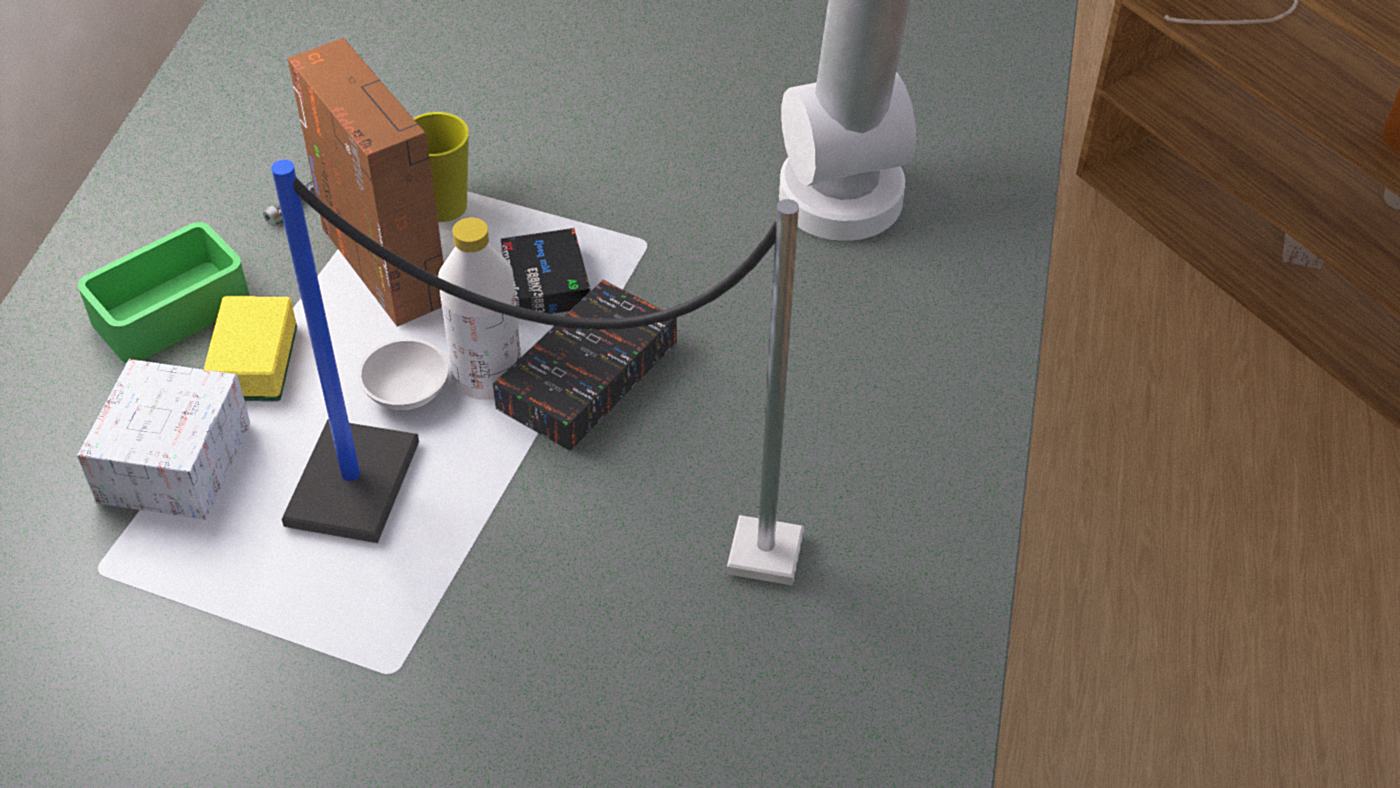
Which has more distance from the camera: the bowl near [403, 373] or pixel [1027, 742]?
[A] pixel [1027, 742] [B] the bowl near [403, 373]
Answer: A
depth of the box near [370, 174]
[A] 1.5 m [B] 2.7 m
Answer: A
Is distance camera to the sponge near [254, 344] smaller than 3 m?
[A] Yes [B] No
Answer: A
Pixel [99, 252] and pixel [1314, 614]: how much farther off is the second one?
[A] 1.3 m [B] 0.7 m [C] 2.4 m [D] 4.4 m
Answer: B
How far does the box near [370, 174] sit from the cup near [447, 162]?
Answer: 0.2 m
For this image, determine the depth of the cup near [447, 162].
[A] 0.6 m [B] 1.2 m [C] 1.7 m [D] 0.8 m
Answer: C
